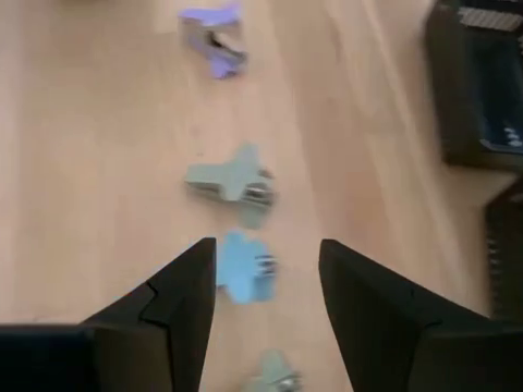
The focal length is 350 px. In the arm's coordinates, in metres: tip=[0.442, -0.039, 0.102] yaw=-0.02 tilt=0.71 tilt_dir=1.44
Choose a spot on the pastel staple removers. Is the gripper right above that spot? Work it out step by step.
Pastel staple removers: pixel (243, 267)
Where the gripper would land: (244, 281)
Offset right in the image ≈ 0.000 m
Offset up in the image ≈ 0.008 m
Image right, in the arm's axes = (cos(yaw), sin(yaw)) = (cos(-0.02), sin(-0.02)) = (1.000, -0.020)
Image up, in the arm's axes = (-sin(yaw), cos(yaw)) = (0.020, 1.000)
Move = offset right * image right + offset up * image up = 0.000 * (1.000, -0.020) + 0.008 * (0.020, 1.000) = (0.000, 0.008) m
Target = tip + move = (0.442, -0.039) + (0.000, 0.008) = (0.442, -0.031) m
Length of the move = sqrt(0.000^2 + 0.008^2) = 0.008 m
Lined up (within 0.02 m)? 0.008 < 0.02, so yes
